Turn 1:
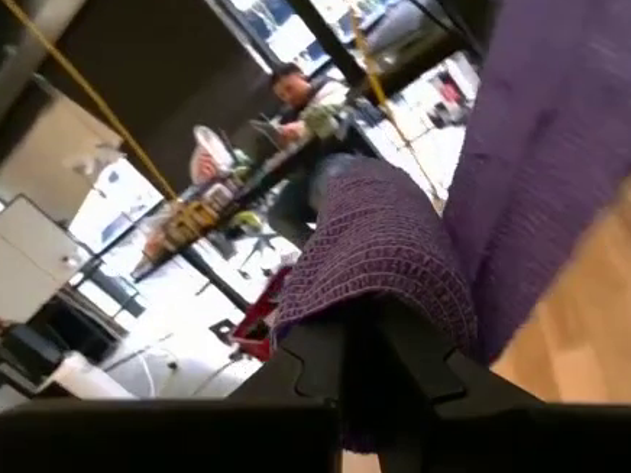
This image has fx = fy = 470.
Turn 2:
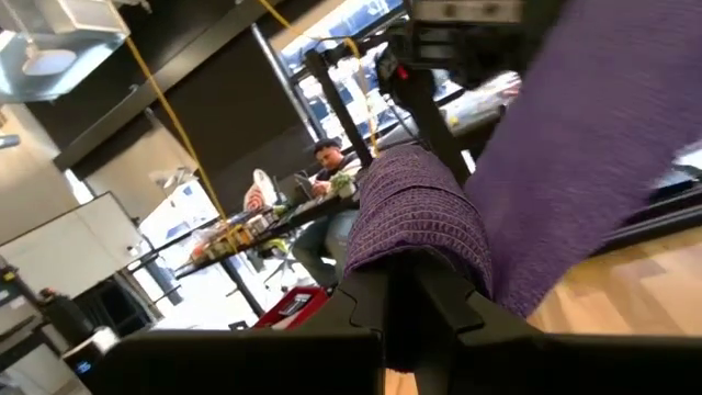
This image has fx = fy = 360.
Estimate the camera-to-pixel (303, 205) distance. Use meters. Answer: 2.26
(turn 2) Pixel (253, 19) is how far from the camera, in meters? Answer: 3.24
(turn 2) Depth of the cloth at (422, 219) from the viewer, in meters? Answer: 0.10
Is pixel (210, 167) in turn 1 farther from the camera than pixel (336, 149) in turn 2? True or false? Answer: True
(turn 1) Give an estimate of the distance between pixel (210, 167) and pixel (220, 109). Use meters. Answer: 0.47
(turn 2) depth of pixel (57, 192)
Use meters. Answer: 3.90
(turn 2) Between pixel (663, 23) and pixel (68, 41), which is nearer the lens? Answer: pixel (663, 23)
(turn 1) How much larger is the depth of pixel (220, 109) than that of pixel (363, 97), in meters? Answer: 2.44
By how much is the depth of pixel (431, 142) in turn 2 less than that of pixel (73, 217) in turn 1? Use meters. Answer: 3.61
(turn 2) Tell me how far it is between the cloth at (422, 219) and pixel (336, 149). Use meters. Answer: 2.68
